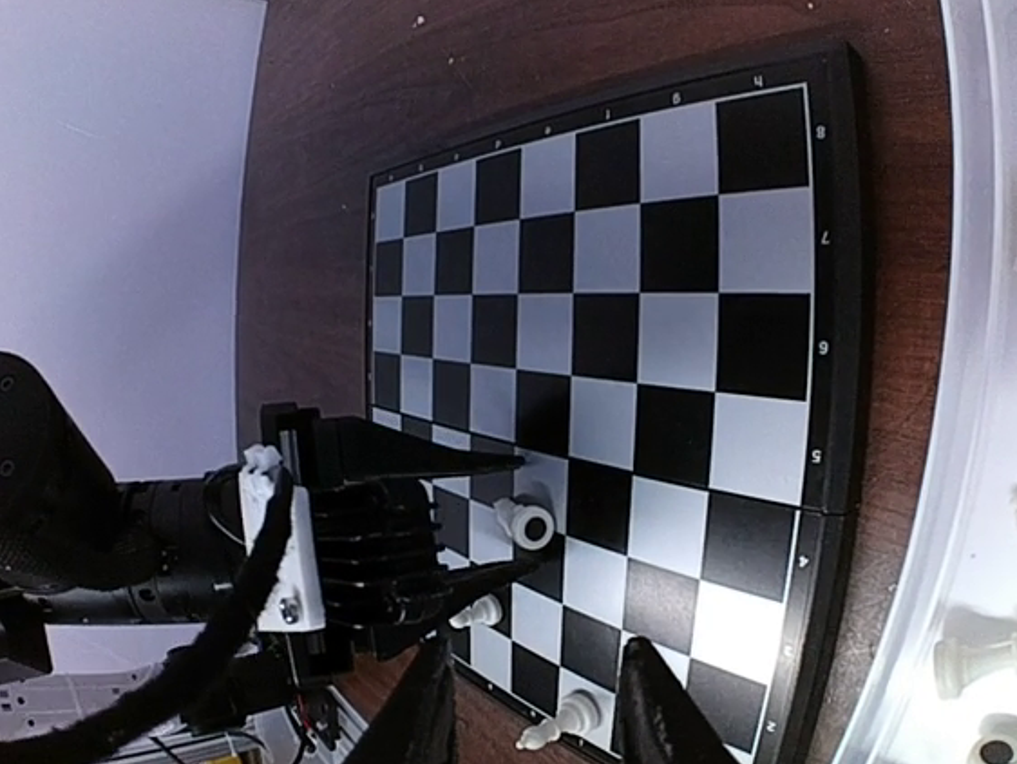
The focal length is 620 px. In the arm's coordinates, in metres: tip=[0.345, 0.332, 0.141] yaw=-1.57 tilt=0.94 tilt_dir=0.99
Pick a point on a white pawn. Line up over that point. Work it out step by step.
White pawn: pixel (579, 714)
Spot straight below the gripper: (812, 528)
Gap right in the picture ≈ -0.090 m
Gap up in the picture ≈ -0.095 m
Picture right, in the arm's axes = (cos(yaw), sin(yaw)) = (cos(-1.57), sin(-1.57)) = (0.001, -1.000)
Picture up, in the arm's axes = (-sin(yaw), cos(yaw)) = (1.000, 0.001)
Move = gap right × picture right + gap up × picture up = -0.090 × (0.001, -1.000) + (-0.095) × (1.000, 0.001) = (-0.095, 0.090) m
New position = tip + move = (0.345, 0.332) + (-0.095, 0.090) = (0.250, 0.422) m
Length of the move = √((-0.095)² + 0.090²) = 0.131 m
Lined up before the move (within 0.02 m)? 0.131 ≥ 0.02, so no
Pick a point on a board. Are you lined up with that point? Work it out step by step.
Board: pixel (619, 281)
Spot straight below the gripper: (812, 528)
Gap right in the picture ≈ -0.071 m
Gap up in the picture ≈ 0.081 m
Picture right, in the arm's axes = (cos(yaw), sin(yaw)) = (cos(-1.57), sin(-1.57)) = (0.001, -1.000)
Picture up, in the arm's axes = (-sin(yaw), cos(yaw)) = (1.000, 0.001)
Move = gap right × picture right + gap up × picture up = -0.071 × (0.001, -1.000) + 0.081 × (1.000, 0.001) = (0.081, 0.071) m
New position = tip + move = (0.345, 0.332) + (0.081, 0.071) = (0.426, 0.403) m
Length of the move = √(0.081² + 0.071²) = 0.108 m
Lined up (within 0.02 m)? 0.108 ≥ 0.02, so no
